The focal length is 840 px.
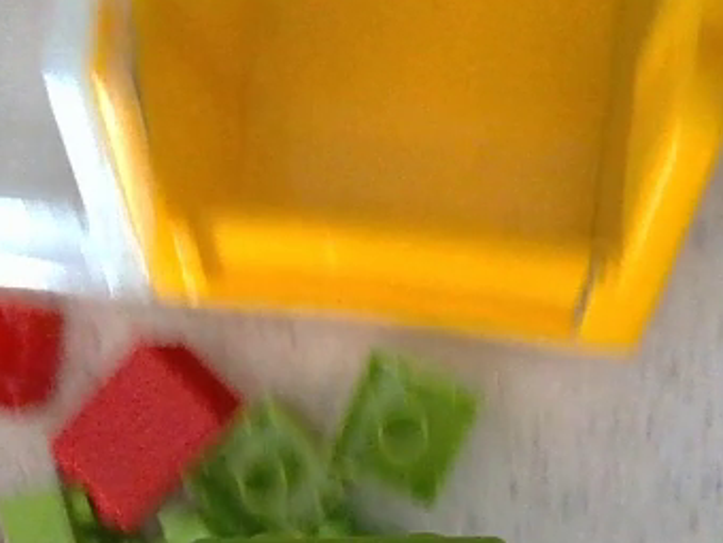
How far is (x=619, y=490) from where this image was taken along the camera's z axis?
0.729 feet

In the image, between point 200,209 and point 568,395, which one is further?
point 568,395

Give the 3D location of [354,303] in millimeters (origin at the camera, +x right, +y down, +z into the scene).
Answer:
(-2, 8, 202)

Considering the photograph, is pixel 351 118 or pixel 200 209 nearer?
pixel 200 209

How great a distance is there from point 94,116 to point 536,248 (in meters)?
0.098

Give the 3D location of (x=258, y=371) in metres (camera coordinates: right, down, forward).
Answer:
(-0.030, 0.029, 0.238)

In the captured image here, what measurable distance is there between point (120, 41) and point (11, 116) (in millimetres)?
103

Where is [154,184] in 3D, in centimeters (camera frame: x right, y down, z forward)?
(-4.5, -1.9, 18.3)

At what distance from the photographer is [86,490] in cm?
21.3

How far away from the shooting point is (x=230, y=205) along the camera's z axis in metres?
0.232

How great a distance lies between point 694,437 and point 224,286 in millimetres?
130

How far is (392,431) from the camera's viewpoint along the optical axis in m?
0.211

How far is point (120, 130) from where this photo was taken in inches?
6.80

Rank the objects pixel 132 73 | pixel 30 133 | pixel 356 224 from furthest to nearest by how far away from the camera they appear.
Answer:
1. pixel 30 133
2. pixel 356 224
3. pixel 132 73

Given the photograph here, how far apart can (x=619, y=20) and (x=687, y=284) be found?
72mm

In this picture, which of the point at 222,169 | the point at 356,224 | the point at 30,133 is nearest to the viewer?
the point at 356,224

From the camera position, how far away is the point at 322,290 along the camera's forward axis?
201 millimetres

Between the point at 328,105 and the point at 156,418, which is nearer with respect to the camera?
the point at 156,418

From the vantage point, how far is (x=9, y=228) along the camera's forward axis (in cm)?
20.8

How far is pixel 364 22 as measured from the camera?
9.38 inches

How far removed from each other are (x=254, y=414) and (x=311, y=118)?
0.084 m

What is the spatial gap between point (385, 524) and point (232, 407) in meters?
0.054

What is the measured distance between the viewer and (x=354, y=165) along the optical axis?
23.5 cm
